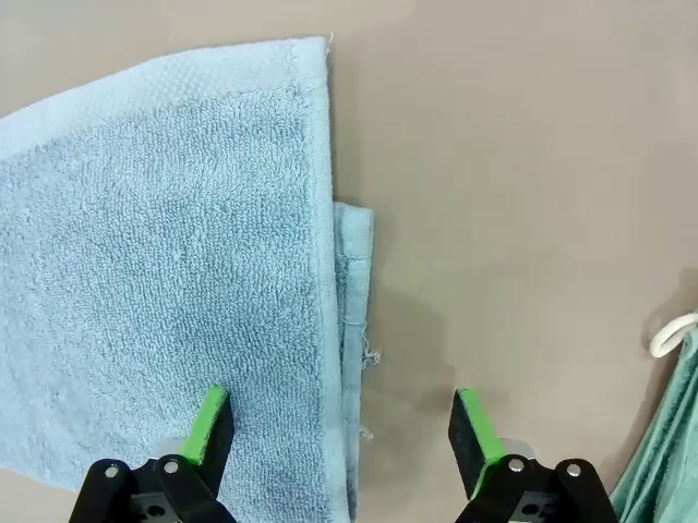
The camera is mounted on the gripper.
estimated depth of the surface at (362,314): 14 centimeters
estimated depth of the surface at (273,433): 15 centimeters
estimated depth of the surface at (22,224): 13 centimeters
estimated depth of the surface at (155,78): 11 centimeters
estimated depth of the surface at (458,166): 12 centimeters
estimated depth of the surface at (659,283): 14 centimeters
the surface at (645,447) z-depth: 16 centimeters
